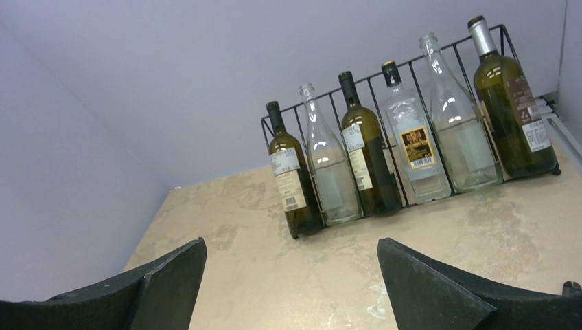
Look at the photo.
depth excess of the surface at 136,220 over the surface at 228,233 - 19 cm
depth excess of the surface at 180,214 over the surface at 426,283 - 86 cm
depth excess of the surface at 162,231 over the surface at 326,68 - 22 cm
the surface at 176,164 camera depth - 103 cm
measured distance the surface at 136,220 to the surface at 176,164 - 22 cm
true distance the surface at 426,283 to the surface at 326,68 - 68 cm
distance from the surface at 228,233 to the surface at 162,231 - 29 cm
